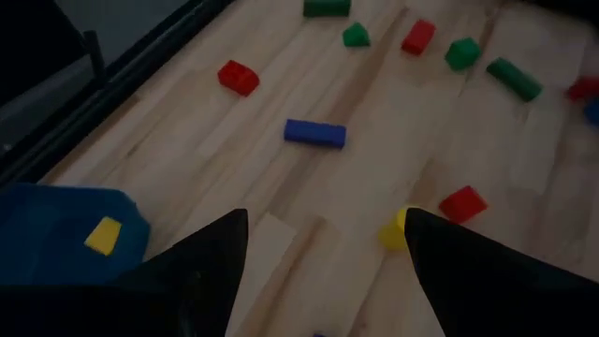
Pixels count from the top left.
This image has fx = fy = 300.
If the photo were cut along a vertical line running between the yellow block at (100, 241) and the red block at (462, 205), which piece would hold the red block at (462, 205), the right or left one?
right

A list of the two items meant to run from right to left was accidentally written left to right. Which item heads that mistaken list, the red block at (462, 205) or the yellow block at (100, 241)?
the yellow block

